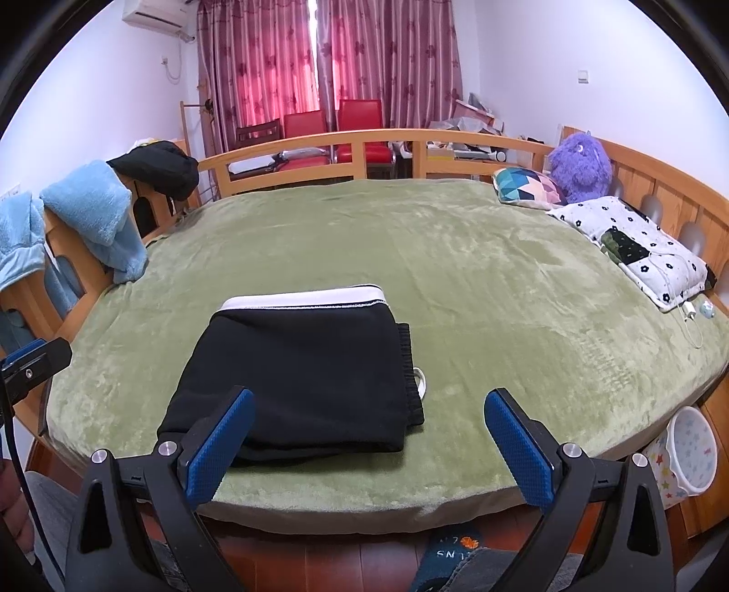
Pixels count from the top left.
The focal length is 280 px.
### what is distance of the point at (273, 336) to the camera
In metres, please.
0.380 metres

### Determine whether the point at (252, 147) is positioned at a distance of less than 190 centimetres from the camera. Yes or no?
yes

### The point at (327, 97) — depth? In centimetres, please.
187.7 centimetres

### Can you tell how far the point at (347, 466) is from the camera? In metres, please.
0.288 metres

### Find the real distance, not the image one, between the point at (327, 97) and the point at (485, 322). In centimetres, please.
239.0 centimetres

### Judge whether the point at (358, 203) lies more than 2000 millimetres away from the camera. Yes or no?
no

